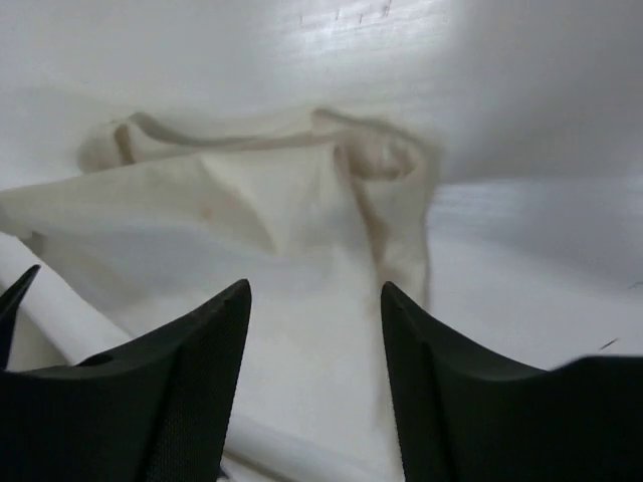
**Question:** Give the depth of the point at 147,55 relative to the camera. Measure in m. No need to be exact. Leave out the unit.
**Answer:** 0.20

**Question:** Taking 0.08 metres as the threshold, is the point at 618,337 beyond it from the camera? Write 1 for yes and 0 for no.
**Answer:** 1

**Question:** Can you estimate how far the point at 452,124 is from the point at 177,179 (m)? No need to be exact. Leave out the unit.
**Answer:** 0.13

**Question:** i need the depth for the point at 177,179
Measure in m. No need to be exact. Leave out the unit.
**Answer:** 0.19

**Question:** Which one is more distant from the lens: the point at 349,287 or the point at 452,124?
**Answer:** point at 349,287

